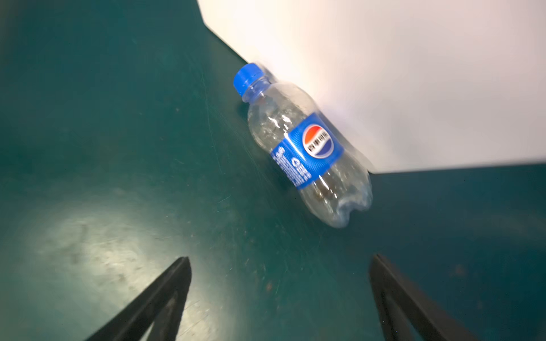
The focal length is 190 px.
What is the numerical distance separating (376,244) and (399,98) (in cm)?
15.7

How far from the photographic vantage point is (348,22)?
114 millimetres

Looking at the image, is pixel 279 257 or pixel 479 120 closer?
pixel 479 120

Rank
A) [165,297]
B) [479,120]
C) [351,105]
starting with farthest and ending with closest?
1. [351,105]
2. [479,120]
3. [165,297]

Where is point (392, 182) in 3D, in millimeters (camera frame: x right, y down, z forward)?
(142, 27, 230)

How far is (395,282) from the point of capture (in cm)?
7.4

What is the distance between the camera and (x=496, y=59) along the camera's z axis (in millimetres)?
83

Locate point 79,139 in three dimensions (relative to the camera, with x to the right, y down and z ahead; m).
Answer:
(-0.185, -0.017, 0.181)

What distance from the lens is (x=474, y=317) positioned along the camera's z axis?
0.717ft

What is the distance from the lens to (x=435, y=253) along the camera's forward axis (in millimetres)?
224

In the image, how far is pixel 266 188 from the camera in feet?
0.665

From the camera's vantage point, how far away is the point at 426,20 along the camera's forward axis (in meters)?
0.089

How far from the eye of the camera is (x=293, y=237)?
0.656 feet

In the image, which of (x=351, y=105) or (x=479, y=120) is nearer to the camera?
(x=479, y=120)

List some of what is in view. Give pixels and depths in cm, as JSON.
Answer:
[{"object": "bottle", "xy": [304, 148], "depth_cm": 15.5}]

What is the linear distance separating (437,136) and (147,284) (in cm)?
25.6

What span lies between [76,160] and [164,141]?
0.077m

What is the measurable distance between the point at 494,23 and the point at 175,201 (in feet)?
0.760
